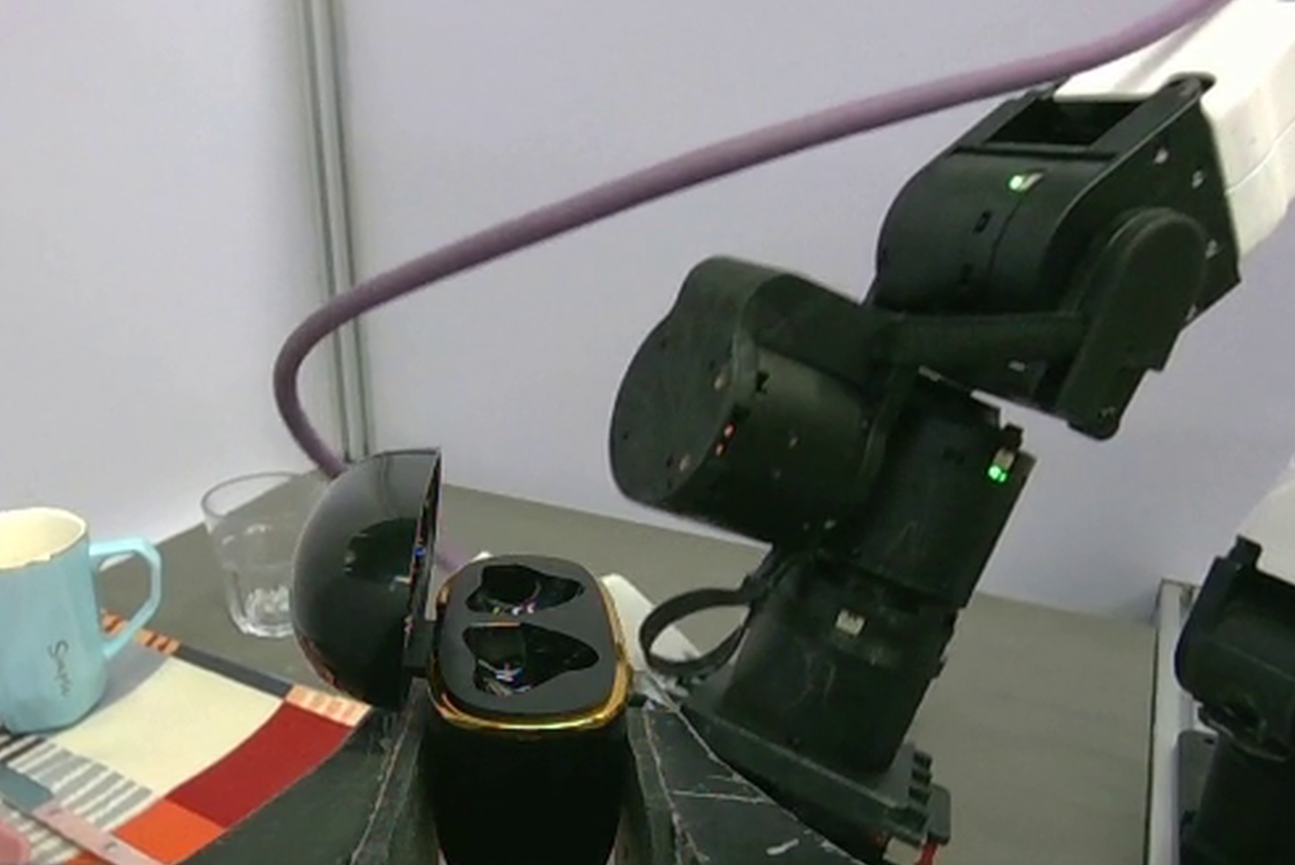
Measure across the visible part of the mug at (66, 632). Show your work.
True size: about 11.9 cm
Edges: (23, 511), (93, 707)
Size in the image = sqrt((93 - 23)^2 + (707 - 511)^2) = 208 px
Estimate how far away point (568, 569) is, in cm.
13.8
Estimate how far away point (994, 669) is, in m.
0.634
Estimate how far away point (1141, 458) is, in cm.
71.0
